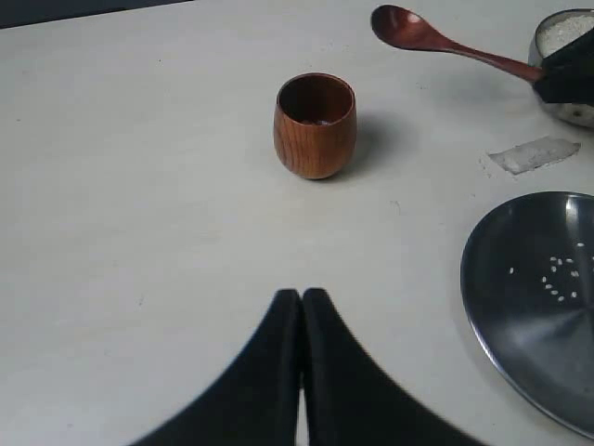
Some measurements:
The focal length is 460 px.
Is the target, the bowl near 576,113, left or right of where the fingers are? right
What is the depth gap between the gripper fingertips and the spoon, along the approach direction only, in mm? 349
Distance, please: fingertips to the cup near 314,113. In mm, please. 330
For a straight-on approach to the spoon, what lateral and vertical repositioning does the gripper need first, in mm? right: 91, then up: 76
Give the along-axis distance from the fingertip plane to the bowl near 576,113. In mm, please. 349
